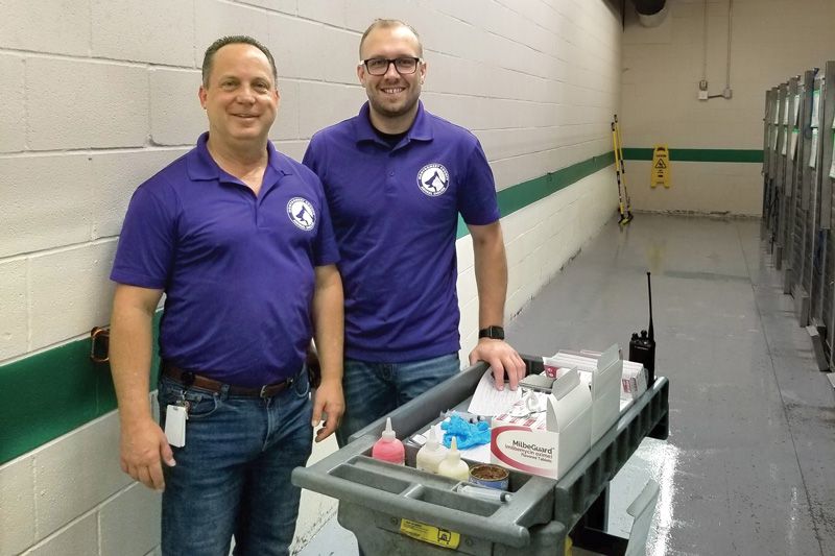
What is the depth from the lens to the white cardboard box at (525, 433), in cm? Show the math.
Opposite edges: (557, 378), (557, 479)
True size across the line of sight ≈ 18.1 cm
Size in pixels = 479 - 378 = 101 px
Focal length ≈ 790 px
Depth = focal length * true size / size in pixels = 790 * 18.1 / 101 = 141.6 cm
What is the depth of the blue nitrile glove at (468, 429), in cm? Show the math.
Opposite edges: (442, 430), (490, 430)
True size across the line of sight ≈ 9.9 cm
Size in pixels = 490 - 442 = 48 px
Depth = focal length * true size / size in pixels = 790 * 9.9 / 48 = 162.9 cm
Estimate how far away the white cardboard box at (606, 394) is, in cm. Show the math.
Opposite edges: (608, 348), (603, 436)
True size across the line of sight ≈ 17.5 cm
Size in pixels = sqrt((608 - 603)^2 + (436 - 348)^2) = 88 px
Depth = focal length * true size / size in pixels = 790 * 17.5 / 88 = 157.1 cm
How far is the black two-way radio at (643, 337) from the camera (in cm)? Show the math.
Opposite edges: (648, 271), (647, 387)
True size across the line of sight ≈ 29.5 cm
Size in pixels = sqrt((648 - 647)^2 + (387 - 271)^2) = 116 px
Depth = focal length * true size / size in pixels = 790 * 29.5 / 116 = 200.9 cm
